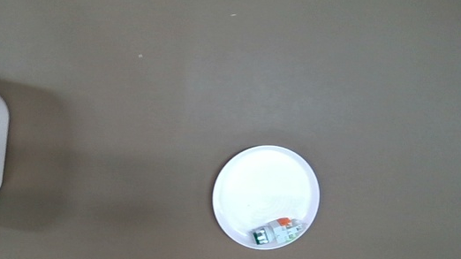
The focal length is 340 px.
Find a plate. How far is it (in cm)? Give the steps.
Location: (267, 184)
Edge pixels: (213, 197), (319, 197)
Span in pixels = 319 - 213 = 106 px
Actual span ~ 18.5 cm
Depth = focal length * actual span / span in pixels = 340 * 18.5 / 106 = 59.3 cm
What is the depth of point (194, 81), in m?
0.579
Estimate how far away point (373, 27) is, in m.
0.561
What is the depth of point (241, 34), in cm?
56.5
